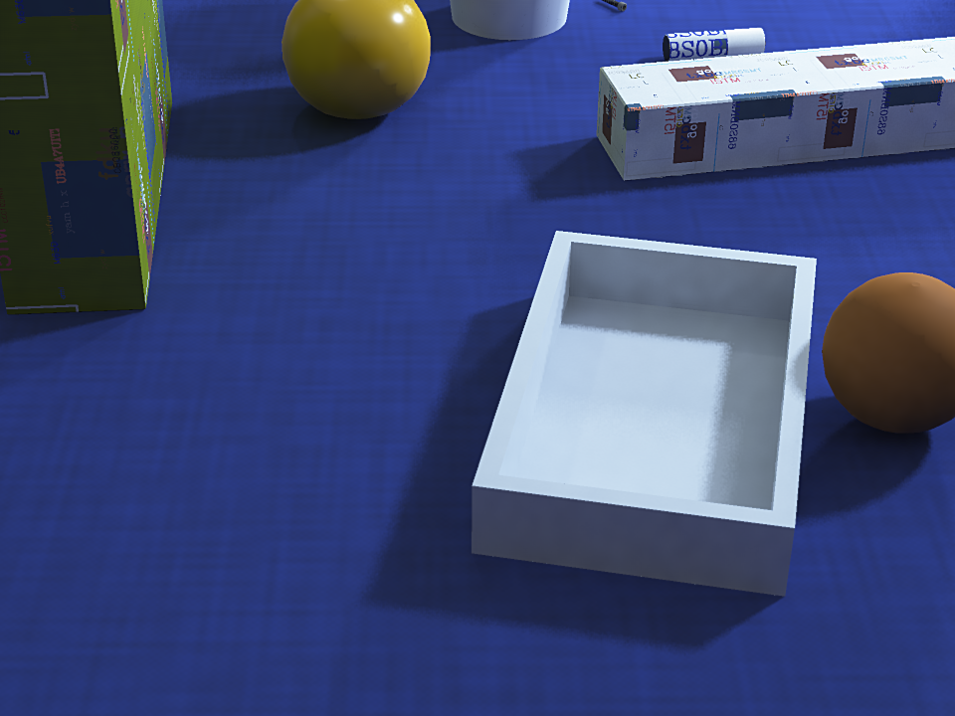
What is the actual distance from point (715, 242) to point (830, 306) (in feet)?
0.21

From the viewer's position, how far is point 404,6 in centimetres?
80.5

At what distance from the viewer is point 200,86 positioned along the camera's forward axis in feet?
2.83

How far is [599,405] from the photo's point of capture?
637 millimetres

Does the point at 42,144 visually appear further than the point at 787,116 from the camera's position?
No

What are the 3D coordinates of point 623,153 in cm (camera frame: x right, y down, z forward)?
(6.5, -9.1, 77.9)

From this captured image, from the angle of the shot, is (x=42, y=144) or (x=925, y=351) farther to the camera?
(x=42, y=144)

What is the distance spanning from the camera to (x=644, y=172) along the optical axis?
0.78 meters

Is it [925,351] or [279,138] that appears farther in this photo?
[279,138]

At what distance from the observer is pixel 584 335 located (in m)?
0.68

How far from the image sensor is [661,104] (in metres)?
0.77

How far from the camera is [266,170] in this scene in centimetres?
79.0

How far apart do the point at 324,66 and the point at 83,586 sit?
318mm

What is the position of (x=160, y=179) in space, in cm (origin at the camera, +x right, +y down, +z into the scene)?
(-13.9, -7.8, 77.2)

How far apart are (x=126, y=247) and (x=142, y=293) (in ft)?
0.07

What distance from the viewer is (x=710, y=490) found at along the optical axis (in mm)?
596

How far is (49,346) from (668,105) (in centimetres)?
28.6
